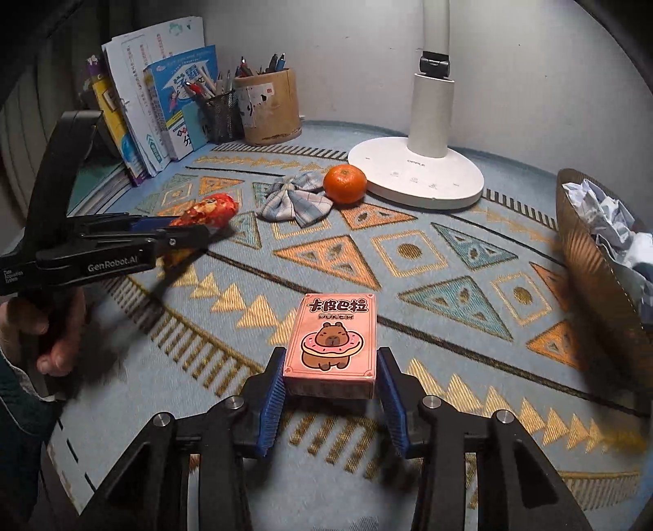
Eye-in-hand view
ok so the pink card box seen at (x=332, y=346) and the spot at (x=491, y=126), which one is further away from the camera in this shot

Of the pink card box seen at (x=332, y=346) and the spot at (x=491, y=126), the one farther from the camera is the spot at (x=491, y=126).

The spot at (x=439, y=226) — depth (meters)?

Judging by eye, the spot at (x=439, y=226) is 0.200m from the camera.

In this picture, how far from the camera is the spot at (x=363, y=212) (meters)?

The distance from the camera to the spot at (x=363, y=212) is 0.215m.

How far away from the viewer does the spot at (x=183, y=350) sit (meters)?

From where the picture was taken, the spot at (x=183, y=350) is about 0.146m away.

Compared to the spot at (x=250, y=412), how much farther from the lens is the spot at (x=487, y=288) (meters)?

From the viewpoint, the spot at (x=487, y=288) is farther than the spot at (x=250, y=412) by approximately 0.085m.

Guess how far the spot at (x=524, y=336) is from the lens. Use meters.

The depth at the spot at (x=524, y=336) is 0.134m.

